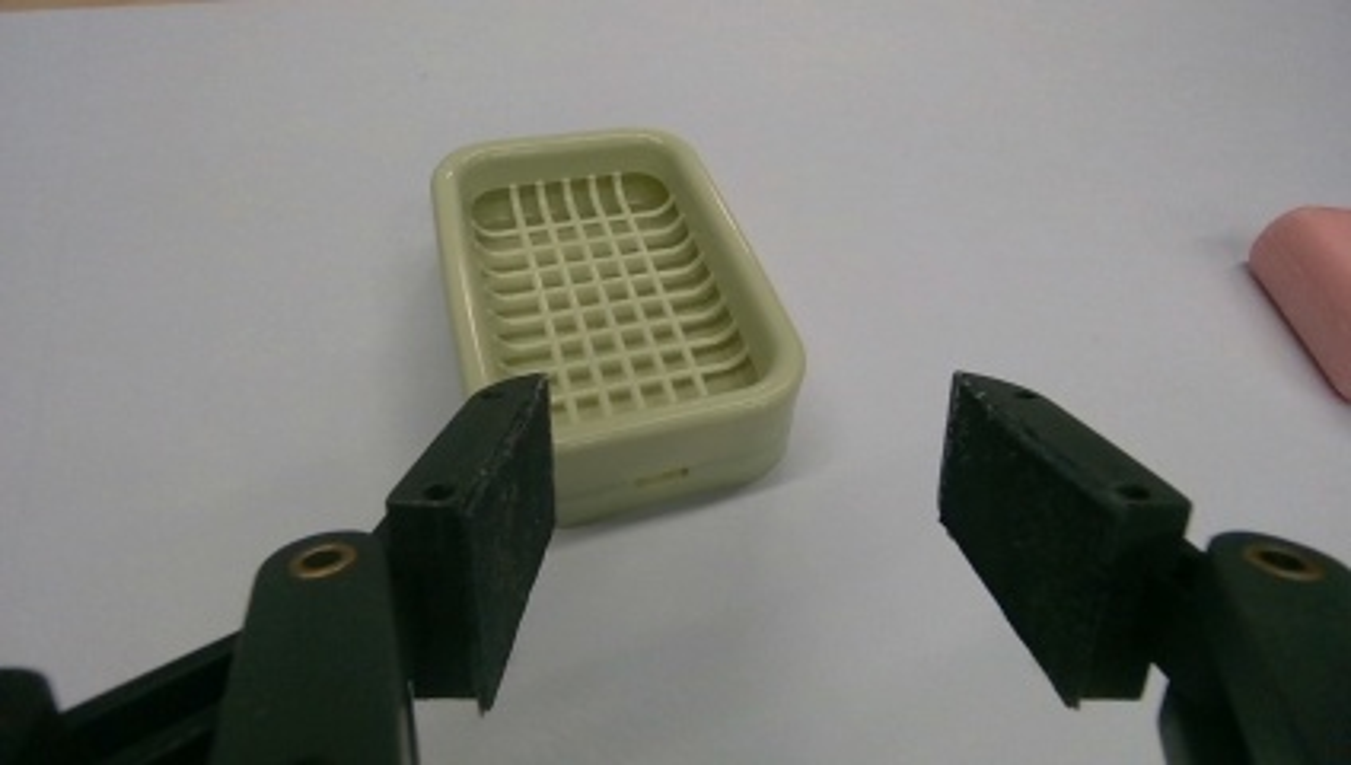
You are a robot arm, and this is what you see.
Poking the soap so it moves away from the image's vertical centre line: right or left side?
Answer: Left.
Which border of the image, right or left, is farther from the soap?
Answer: Left.
